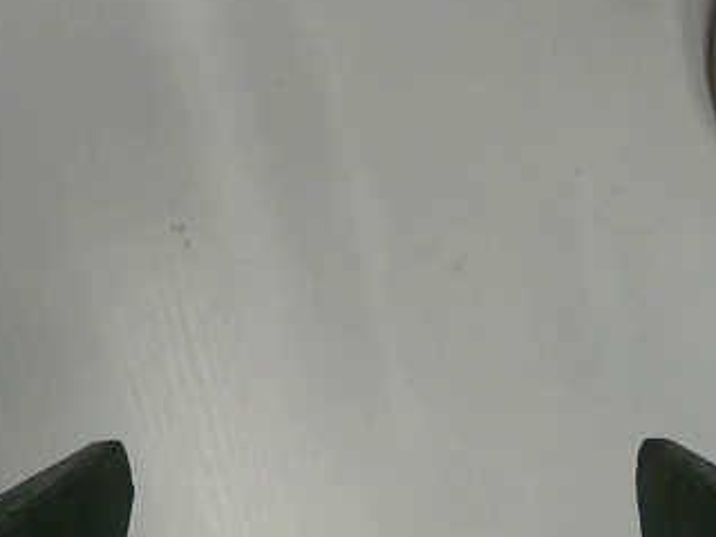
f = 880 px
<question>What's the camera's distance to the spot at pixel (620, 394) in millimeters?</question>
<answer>360</answer>
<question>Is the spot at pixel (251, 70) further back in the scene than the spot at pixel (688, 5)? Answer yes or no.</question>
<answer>no</answer>
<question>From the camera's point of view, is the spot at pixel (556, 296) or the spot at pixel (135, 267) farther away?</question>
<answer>spot at pixel (556, 296)</answer>
